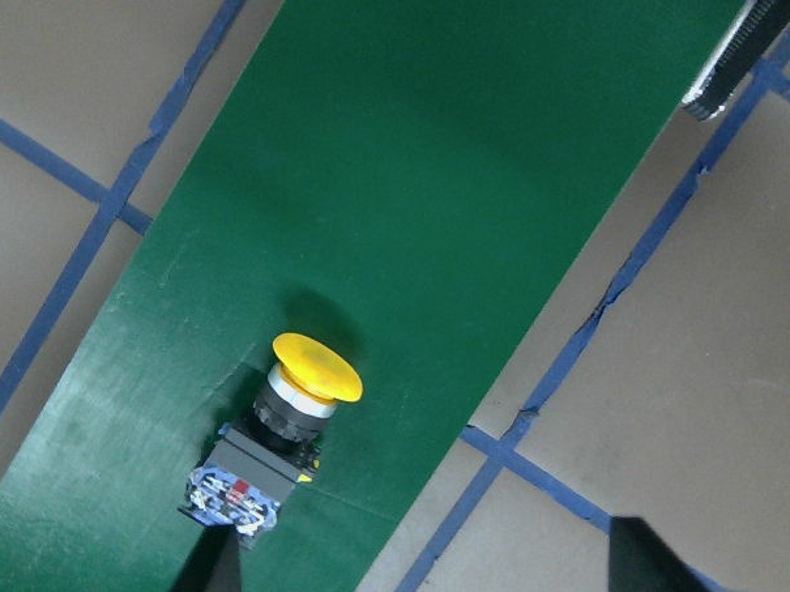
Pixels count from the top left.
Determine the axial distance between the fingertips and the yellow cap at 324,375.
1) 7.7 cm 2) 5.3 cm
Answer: 1)
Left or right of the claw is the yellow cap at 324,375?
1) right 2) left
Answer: 2)
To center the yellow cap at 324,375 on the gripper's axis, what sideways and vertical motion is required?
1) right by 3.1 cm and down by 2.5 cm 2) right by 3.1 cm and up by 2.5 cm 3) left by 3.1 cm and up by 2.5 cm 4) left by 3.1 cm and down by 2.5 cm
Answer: 3)
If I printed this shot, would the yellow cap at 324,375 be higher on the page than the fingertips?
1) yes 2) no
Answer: 1)
